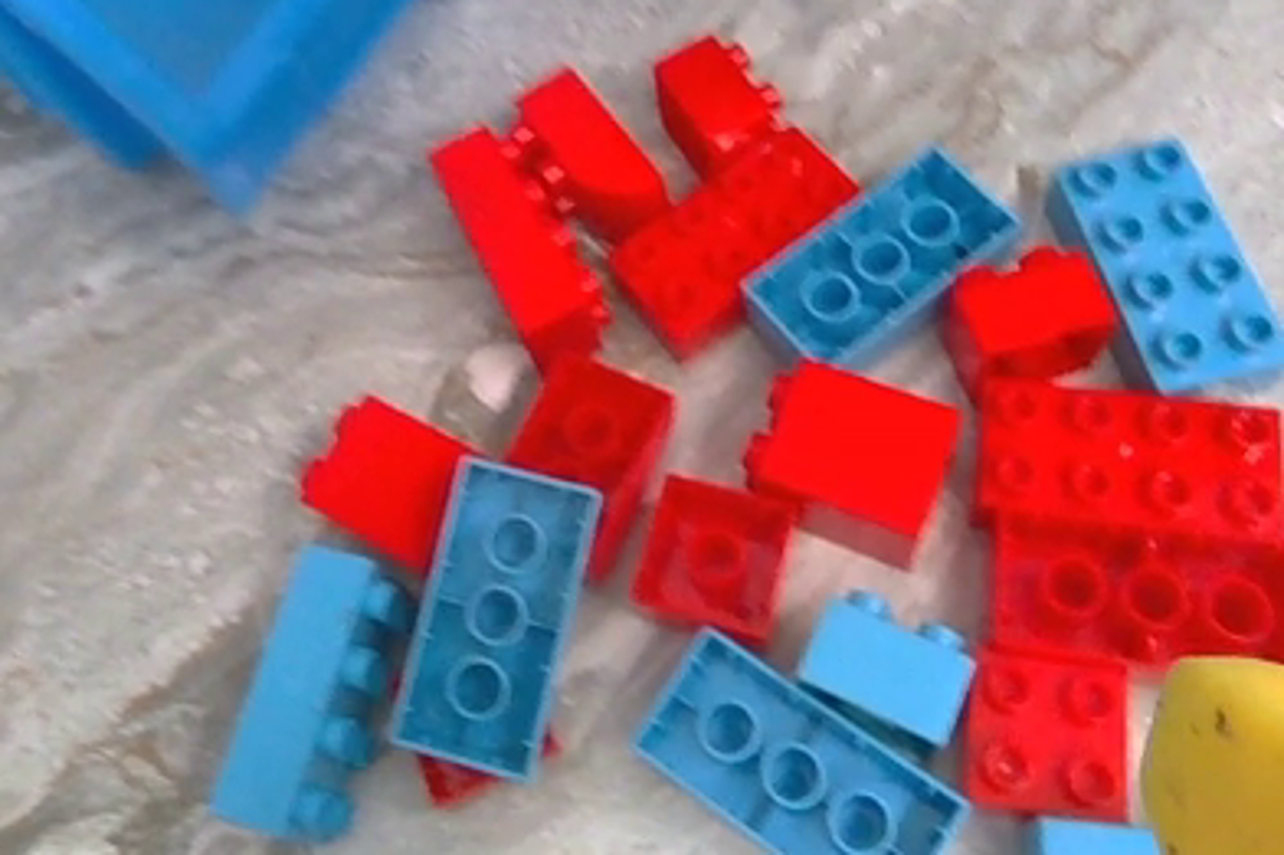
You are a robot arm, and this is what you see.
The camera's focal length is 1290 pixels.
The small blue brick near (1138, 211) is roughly 3.2 centimetres across.
